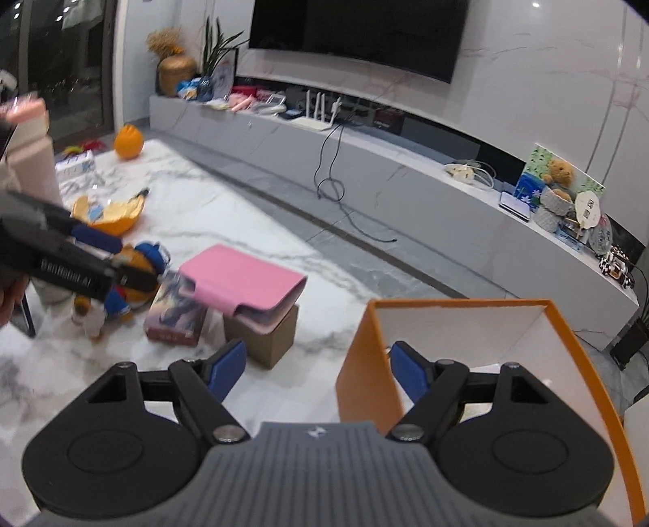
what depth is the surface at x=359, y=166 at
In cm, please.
128.4 centimeters

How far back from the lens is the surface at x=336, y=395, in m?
0.271 meters

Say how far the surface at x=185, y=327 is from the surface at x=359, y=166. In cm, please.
118.0 centimeters

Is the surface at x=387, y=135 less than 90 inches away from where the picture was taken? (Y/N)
Y

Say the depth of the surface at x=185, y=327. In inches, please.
10.7 inches

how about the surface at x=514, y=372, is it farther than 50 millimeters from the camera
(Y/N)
Y

